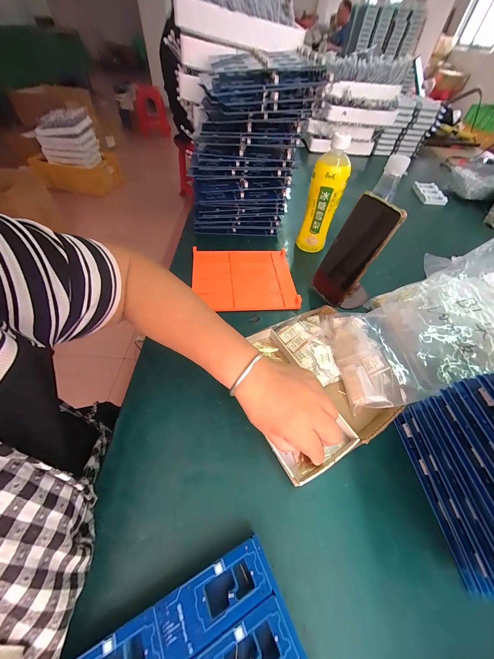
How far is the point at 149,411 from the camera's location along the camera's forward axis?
1.007ft

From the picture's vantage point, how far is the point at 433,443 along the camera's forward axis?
269mm

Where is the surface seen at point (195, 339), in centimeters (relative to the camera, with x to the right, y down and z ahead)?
(-5.8, 1.1, 27.0)

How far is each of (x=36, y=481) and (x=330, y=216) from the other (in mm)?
555

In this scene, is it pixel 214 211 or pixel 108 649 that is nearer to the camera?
pixel 108 649

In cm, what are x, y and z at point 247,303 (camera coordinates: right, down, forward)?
(0.0, -4.7, 42.9)

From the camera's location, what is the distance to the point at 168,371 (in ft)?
1.055

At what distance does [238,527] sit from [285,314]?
306 mm

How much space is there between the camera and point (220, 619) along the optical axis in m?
0.193

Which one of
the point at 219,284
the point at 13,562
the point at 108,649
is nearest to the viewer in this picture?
the point at 13,562

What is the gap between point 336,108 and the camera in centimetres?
83.8

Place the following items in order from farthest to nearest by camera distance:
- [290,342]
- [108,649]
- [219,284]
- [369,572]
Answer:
1. [219,284]
2. [290,342]
3. [369,572]
4. [108,649]

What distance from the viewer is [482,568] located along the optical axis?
0.708ft

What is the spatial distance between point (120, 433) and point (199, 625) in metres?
0.189

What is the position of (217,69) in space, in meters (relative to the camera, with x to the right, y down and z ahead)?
(-0.067, -0.600, 0.551)

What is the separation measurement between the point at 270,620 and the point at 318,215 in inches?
22.05

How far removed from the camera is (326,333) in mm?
384

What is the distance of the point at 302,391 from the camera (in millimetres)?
240

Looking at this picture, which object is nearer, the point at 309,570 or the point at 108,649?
the point at 108,649

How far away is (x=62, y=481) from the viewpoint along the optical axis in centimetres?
17.8

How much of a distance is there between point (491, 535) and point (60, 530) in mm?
350

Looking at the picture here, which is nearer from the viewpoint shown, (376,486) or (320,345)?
(376,486)

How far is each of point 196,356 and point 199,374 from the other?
0.184 ft
